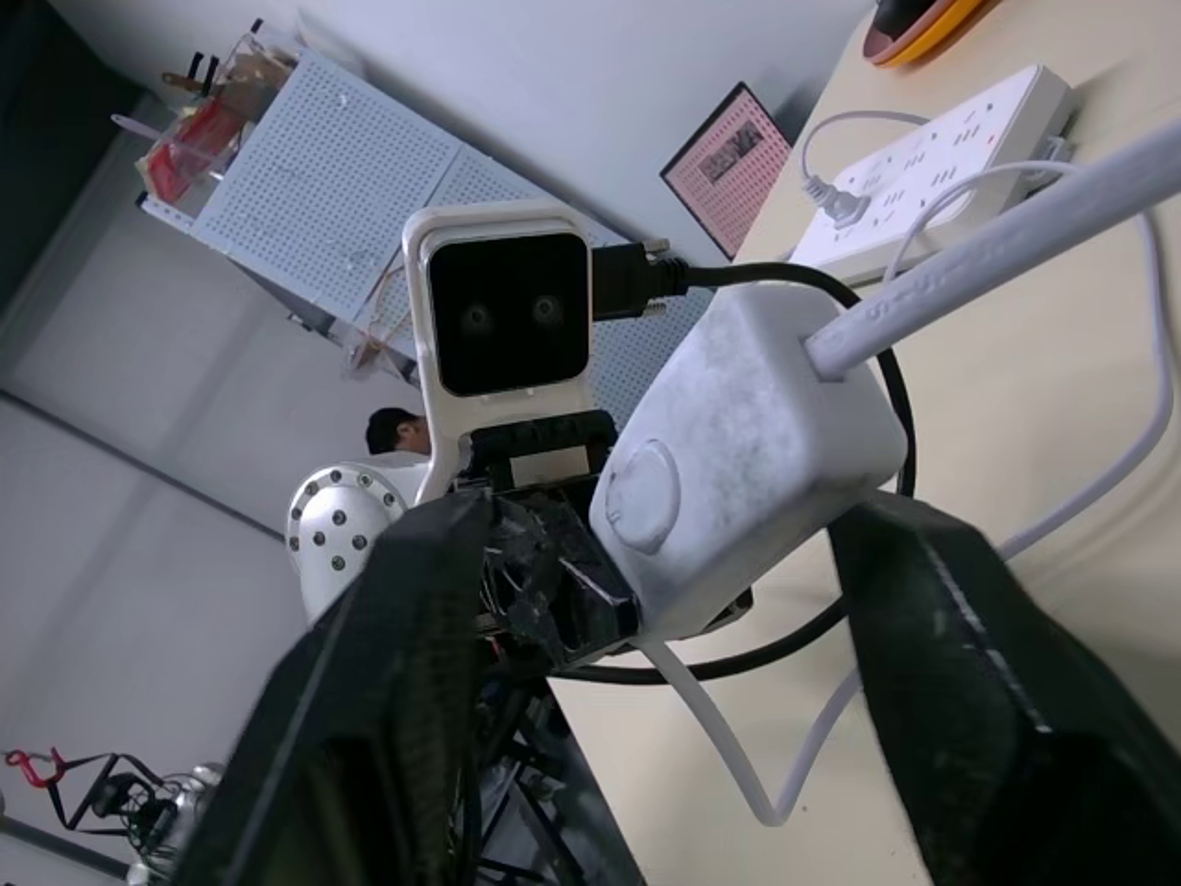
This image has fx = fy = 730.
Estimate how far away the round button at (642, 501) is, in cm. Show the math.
Physical size ≈ 1.5 cm
Endpoints: (631, 546), (657, 442)
Size in pixels = √((657 - 631)² + (546 - 442)²) = 107 px
Distance = focal length × physical size / size in pixels = 730 × 1.5 / 107 = 10.2 cm
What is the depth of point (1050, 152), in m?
0.351
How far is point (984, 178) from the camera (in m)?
0.351
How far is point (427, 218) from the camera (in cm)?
17.3
